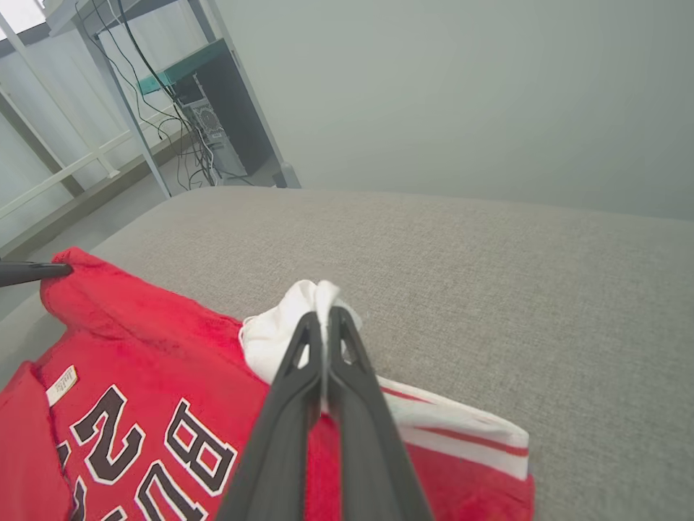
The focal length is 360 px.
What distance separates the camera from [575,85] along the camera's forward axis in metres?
0.46

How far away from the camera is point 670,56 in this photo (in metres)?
0.40

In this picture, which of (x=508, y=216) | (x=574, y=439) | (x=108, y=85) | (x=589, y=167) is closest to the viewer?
(x=574, y=439)

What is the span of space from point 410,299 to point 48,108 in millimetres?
2186

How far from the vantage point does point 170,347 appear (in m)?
0.27

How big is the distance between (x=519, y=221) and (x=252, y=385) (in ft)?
0.79

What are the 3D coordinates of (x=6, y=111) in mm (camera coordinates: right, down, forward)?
(-1580, -696, 1544)

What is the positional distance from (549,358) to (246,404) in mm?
176

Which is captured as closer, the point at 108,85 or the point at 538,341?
the point at 538,341

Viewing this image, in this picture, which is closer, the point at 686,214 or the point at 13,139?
the point at 686,214

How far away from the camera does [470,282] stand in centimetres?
25.1

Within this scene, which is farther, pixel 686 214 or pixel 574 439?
pixel 686 214

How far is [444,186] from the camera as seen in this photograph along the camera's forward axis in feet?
2.19

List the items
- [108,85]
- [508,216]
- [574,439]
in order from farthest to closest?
[108,85] > [508,216] > [574,439]

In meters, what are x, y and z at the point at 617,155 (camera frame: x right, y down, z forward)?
(0.344, -0.132, 0.481)

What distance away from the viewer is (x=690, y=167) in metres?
0.44

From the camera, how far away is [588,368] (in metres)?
0.18

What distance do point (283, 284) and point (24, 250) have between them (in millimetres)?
2022

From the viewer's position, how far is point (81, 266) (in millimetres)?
352

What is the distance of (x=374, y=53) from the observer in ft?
1.97

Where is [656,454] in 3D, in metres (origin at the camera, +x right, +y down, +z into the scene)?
(0.129, 0.081, 0.146)

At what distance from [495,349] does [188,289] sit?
0.955 feet

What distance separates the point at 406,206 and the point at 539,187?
0.31 meters
